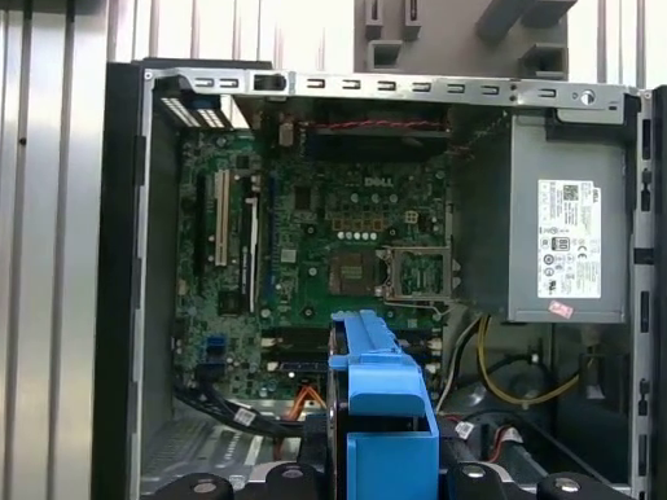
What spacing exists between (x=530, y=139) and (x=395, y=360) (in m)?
0.25

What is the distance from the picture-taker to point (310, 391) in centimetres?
44.0

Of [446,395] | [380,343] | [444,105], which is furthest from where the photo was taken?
[446,395]

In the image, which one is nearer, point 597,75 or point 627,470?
point 627,470

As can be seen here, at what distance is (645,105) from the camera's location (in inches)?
12.88

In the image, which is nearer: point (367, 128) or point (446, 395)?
point (367, 128)

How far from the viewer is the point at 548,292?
0.33 metres

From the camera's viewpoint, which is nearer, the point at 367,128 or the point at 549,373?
the point at 367,128

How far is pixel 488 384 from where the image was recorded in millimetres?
441

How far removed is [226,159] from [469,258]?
23.4cm

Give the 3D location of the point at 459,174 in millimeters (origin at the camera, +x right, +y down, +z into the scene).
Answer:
(113, -68, 461)

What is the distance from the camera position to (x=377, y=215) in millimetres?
474

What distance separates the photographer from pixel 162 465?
362 millimetres

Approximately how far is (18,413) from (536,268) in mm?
471

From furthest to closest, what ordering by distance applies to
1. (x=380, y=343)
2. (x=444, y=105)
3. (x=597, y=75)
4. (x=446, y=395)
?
(x=597, y=75) > (x=446, y=395) > (x=444, y=105) > (x=380, y=343)

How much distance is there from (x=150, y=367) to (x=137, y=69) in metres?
0.21

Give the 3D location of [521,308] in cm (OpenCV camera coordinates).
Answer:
(12.3, 3.9, 33.4)

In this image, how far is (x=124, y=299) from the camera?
0.31 meters

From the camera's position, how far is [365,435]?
12.2 cm

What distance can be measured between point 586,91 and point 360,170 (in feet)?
0.67

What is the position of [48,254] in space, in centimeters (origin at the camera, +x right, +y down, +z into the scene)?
(-26.8, 0.4, 48.3)

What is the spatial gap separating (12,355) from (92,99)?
25.3 cm

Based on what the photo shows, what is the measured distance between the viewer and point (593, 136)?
0.33m
